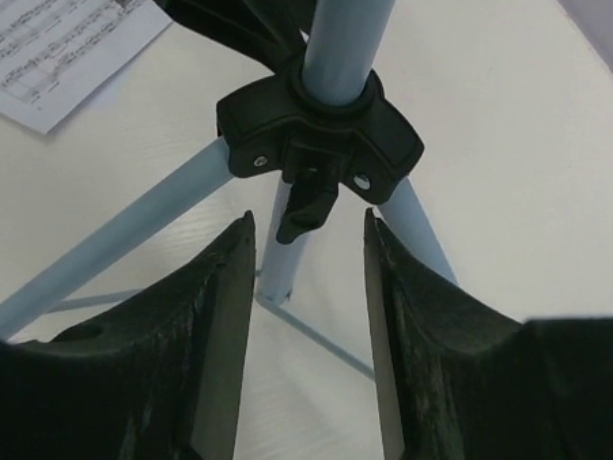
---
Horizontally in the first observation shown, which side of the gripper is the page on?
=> left
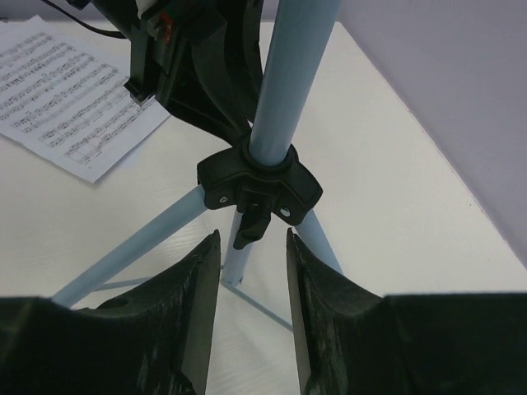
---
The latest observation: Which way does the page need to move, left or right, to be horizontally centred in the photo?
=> right
